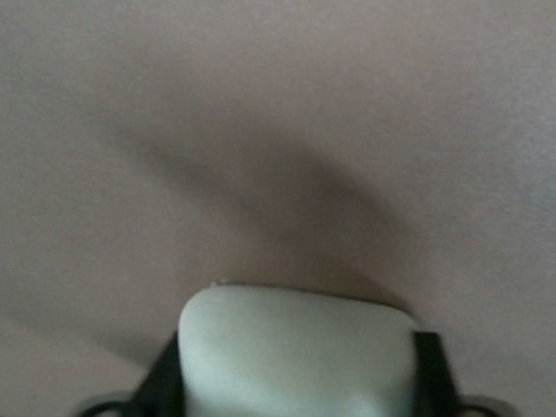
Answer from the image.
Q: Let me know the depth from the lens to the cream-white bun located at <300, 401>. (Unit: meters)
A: ~0.132 m
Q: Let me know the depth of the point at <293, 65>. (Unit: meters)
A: ~0.140 m
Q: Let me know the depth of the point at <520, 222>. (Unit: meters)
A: ~0.149 m
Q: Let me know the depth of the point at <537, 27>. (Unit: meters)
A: ~0.133 m
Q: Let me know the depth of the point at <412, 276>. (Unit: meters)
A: ~0.156 m
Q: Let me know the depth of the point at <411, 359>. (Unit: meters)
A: ~0.141 m
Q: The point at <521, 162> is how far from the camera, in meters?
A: ~0.144 m
